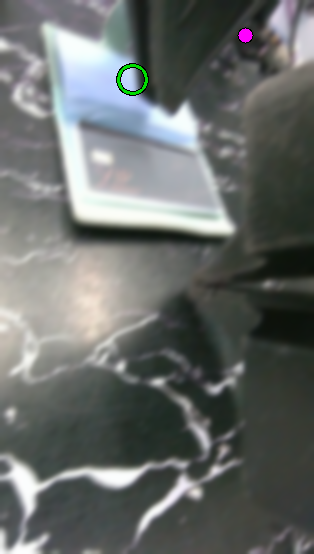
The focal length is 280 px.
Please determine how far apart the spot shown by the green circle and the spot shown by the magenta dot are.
~0.264 m
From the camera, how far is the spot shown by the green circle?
~0.191 m
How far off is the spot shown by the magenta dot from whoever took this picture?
~0.348 m
